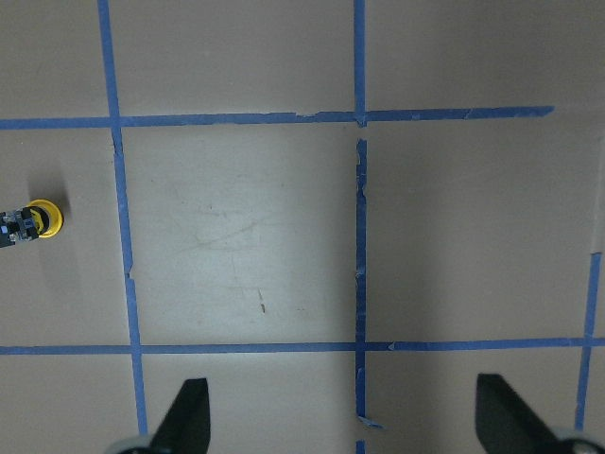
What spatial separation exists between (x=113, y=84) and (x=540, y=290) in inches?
18.81

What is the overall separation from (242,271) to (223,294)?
32 mm

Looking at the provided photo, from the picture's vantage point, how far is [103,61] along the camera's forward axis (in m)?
0.419

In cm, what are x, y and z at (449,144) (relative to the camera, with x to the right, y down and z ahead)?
(14.2, -8.3, 43.1)

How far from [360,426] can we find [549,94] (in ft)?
1.301

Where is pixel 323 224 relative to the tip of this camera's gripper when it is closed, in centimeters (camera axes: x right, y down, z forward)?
(0.7, -6.2, 28.7)

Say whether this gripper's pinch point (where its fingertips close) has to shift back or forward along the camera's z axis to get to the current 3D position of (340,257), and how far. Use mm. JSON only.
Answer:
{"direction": "forward", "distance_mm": 293}

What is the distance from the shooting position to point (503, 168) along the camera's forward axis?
435 millimetres

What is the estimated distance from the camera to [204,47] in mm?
416

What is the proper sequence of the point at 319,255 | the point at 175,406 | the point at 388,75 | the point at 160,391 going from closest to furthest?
the point at 175,406 → the point at 388,75 → the point at 319,255 → the point at 160,391

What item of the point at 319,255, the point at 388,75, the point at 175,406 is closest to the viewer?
the point at 175,406

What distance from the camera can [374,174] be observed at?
17.21 inches

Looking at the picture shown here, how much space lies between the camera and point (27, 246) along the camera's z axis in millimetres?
454

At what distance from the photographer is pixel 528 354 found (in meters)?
0.472

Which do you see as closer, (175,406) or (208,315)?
(175,406)

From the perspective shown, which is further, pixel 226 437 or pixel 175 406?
pixel 226 437

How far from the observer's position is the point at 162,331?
18.51 inches

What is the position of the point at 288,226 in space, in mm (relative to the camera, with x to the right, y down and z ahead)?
(-17, -2, 448)

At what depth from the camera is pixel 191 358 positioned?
476 millimetres

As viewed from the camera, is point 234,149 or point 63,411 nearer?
point 234,149

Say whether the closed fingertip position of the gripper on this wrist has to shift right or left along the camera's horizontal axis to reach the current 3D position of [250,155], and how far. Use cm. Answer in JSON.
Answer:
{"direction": "left", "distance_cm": 6.6}

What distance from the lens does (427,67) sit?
1.370ft

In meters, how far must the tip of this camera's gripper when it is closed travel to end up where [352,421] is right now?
0.366

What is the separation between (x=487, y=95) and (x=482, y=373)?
0.291 m

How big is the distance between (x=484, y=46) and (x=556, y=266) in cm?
23.3

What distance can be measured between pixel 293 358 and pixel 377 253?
0.147m

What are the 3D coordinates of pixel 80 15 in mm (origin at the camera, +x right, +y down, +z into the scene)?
(-211, -201, 411)
